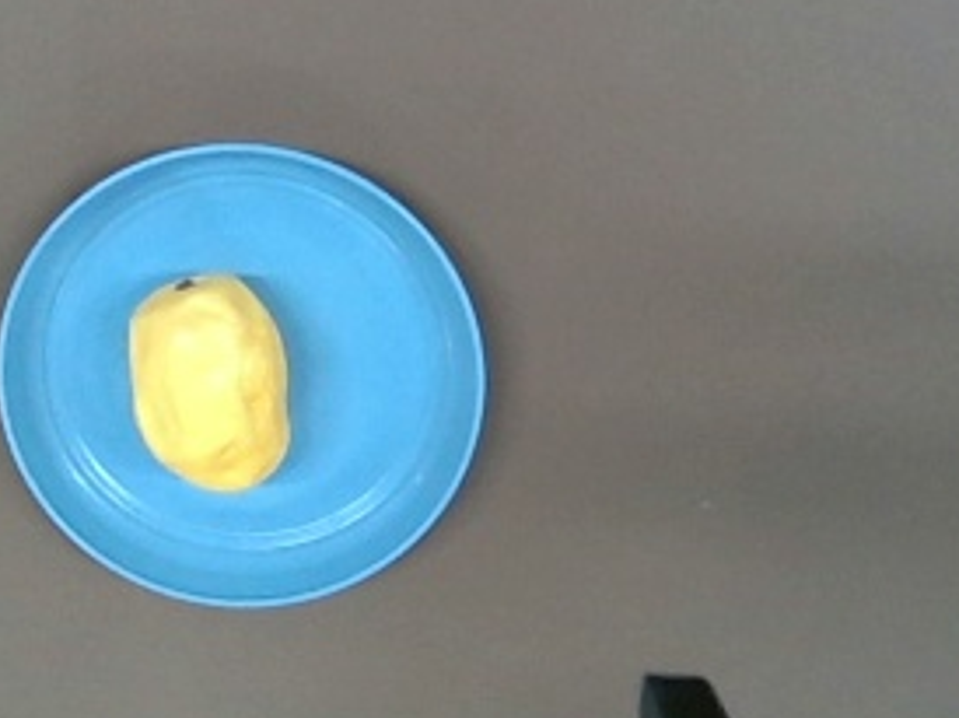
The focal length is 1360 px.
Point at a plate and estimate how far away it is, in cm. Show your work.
Position in the image: (358, 285)
Opposite edges: (241, 145), (241, 604)
Apparent span = 604 - 145 = 459 px
Actual span ≈ 19.8 cm
Depth = focal length * actual span / apparent span = 1360 * 19.8 / 459 = 58.7 cm
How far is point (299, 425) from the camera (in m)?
0.57
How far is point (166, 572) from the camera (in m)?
0.58
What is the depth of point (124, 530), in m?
0.58
